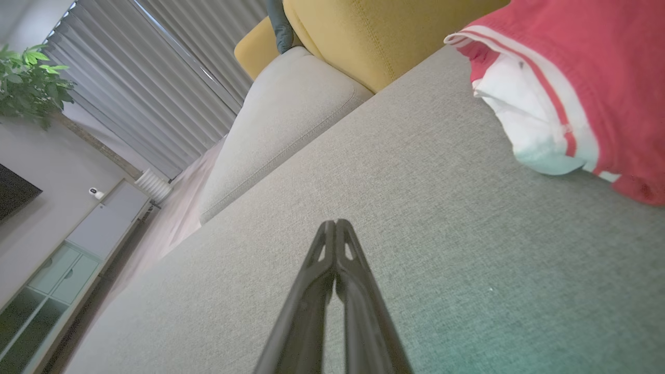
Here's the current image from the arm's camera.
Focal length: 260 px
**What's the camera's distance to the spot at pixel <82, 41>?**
About 2.80 m.

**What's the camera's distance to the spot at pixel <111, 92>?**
About 3.15 m.

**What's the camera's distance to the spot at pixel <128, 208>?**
About 2.61 m.

